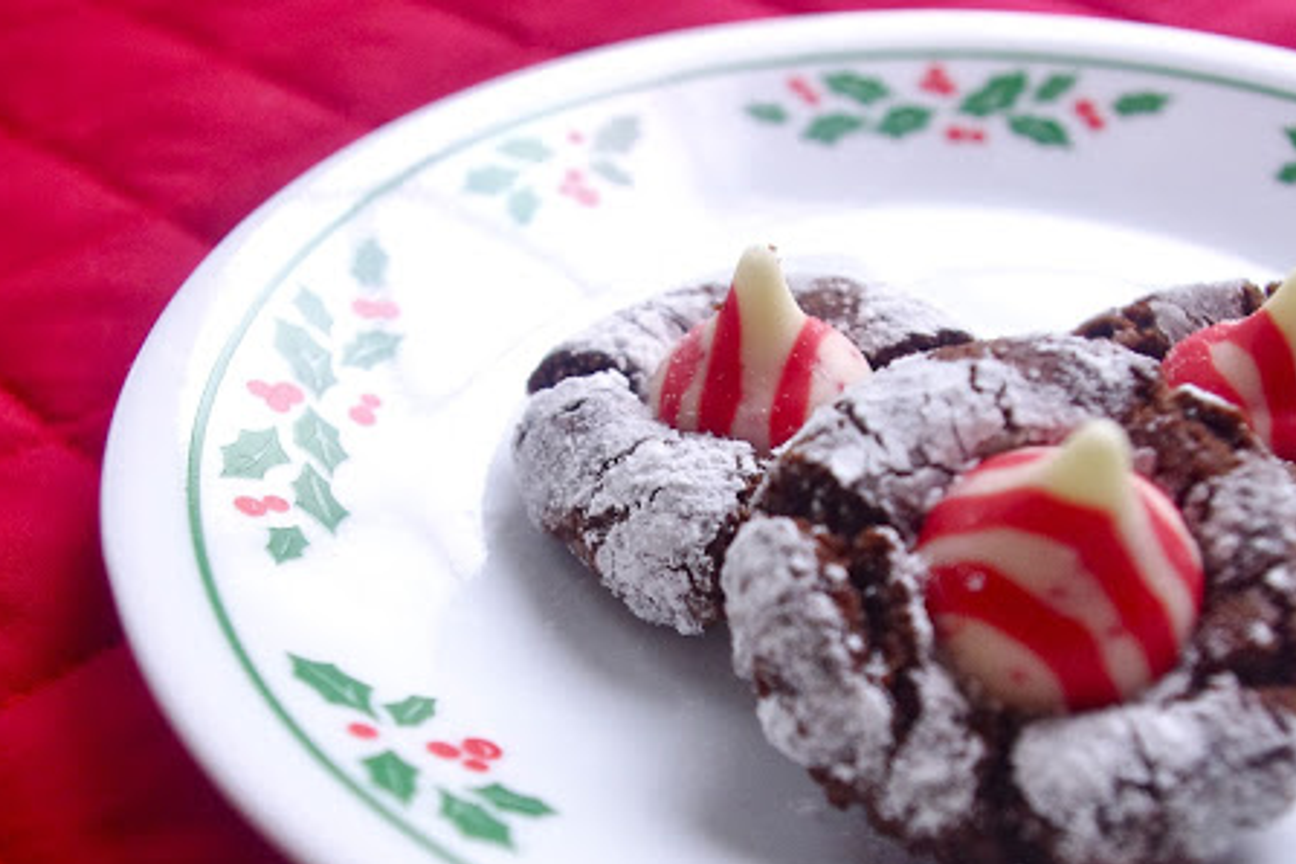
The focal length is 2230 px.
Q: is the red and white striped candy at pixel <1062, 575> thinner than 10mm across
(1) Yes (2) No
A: 2
